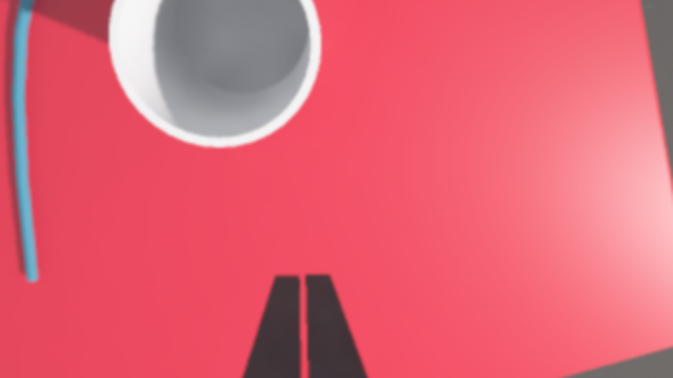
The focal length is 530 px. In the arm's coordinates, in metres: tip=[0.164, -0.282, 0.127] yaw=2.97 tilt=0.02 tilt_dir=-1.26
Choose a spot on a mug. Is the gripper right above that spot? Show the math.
Mug: pixel (222, 27)
Going straight down, the gripper lands at: (302, 109)
Error right in the image ≈ -0.039 m
Error up in the image ≈ 0.043 m
Image right, in the arm's axes = (cos(yaw), sin(yaw)) = (cos(2.97), sin(2.97)) = (-0.985, 0.171)
Image up, in the arm's axes = (-sin(yaw), cos(yaw)) = (-0.171, -0.985)
Move = error right × image right + error up × image up = -0.039 × (-0.985, 0.171) + 0.043 × (-0.171, -0.985) = (0.031, -0.049) m
New position = tip + move = (0.164, -0.282) + (0.031, -0.049) = (0.195, -0.331) m
Distance to move = √(0.031² + (-0.049)²) = 0.058 m
Lined up (within 0.02 m)? 0.058 ≥ 0.02, so no
